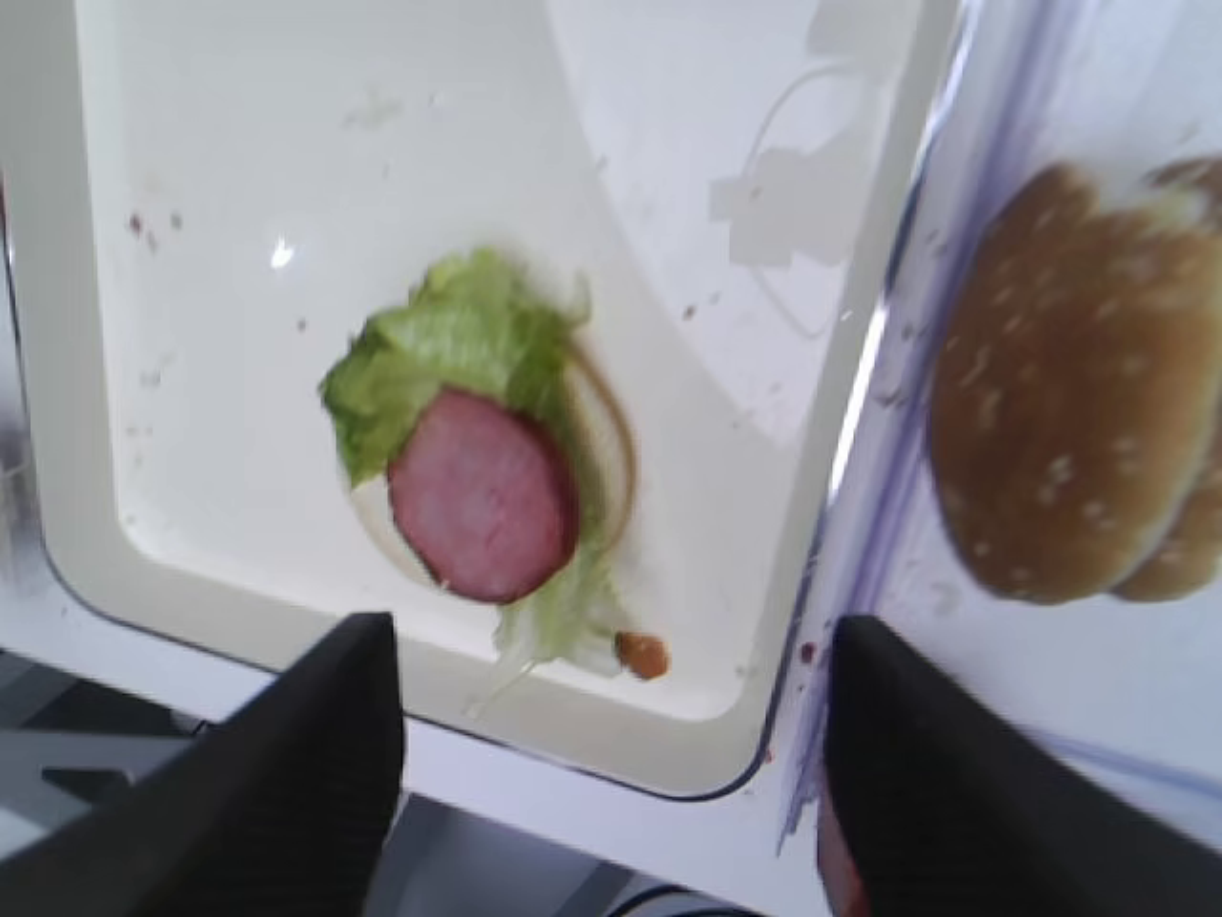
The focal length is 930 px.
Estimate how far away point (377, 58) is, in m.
0.250
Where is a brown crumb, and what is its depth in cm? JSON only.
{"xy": [638, 650], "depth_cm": 29.6}
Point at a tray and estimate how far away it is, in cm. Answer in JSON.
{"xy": [239, 176], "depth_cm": 27.4}
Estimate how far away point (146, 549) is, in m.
0.342
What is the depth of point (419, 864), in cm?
53.2
